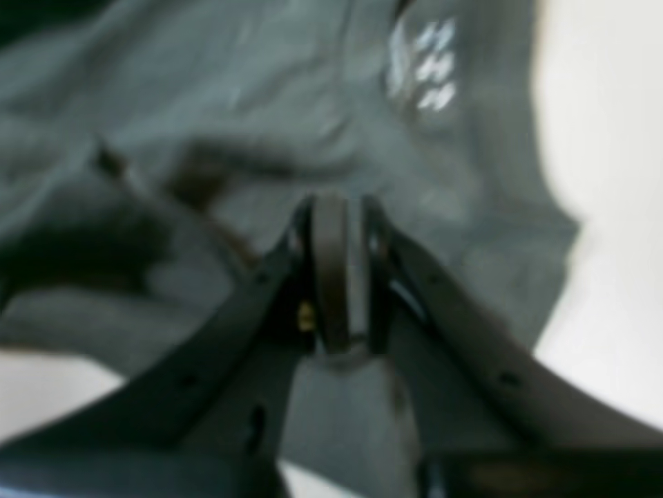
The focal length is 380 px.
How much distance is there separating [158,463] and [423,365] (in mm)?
52

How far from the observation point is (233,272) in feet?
0.501

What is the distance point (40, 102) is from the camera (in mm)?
166

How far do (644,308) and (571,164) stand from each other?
67 millimetres

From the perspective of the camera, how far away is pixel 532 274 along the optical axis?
0.150m

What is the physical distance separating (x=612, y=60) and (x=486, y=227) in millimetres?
89

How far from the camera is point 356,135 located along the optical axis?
0.157m

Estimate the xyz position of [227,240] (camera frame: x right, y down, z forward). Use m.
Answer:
(-0.042, -0.003, 0.156)

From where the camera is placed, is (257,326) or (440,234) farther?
(440,234)

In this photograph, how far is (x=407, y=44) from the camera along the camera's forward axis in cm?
15.7

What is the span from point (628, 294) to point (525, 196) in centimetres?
6.0

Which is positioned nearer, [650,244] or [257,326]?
[257,326]

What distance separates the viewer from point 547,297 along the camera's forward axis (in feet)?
0.494

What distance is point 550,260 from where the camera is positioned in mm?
149

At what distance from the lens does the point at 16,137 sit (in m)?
0.165

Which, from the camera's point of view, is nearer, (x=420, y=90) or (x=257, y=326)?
(x=257, y=326)

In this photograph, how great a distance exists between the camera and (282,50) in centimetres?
16.2

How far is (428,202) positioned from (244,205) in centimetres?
7.6

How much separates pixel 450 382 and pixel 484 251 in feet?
0.332

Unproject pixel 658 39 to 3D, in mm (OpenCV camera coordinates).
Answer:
(138, -88, 150)

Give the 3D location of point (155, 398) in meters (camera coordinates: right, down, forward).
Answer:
(-0.025, 0.021, 0.055)
